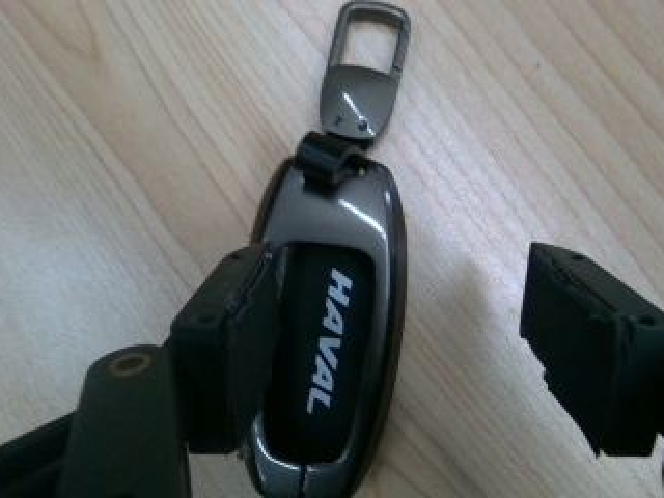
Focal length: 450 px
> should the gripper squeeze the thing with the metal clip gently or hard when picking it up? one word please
gently
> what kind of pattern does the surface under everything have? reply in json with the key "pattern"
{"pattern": "wood grain"}
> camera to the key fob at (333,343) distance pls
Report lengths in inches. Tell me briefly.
The camera is 4.2 inches from the key fob at (333,343).
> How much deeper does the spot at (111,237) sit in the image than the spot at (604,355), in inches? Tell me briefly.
2.7 inches behind.
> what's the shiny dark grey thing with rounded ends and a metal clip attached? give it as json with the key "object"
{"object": "car key fob"}
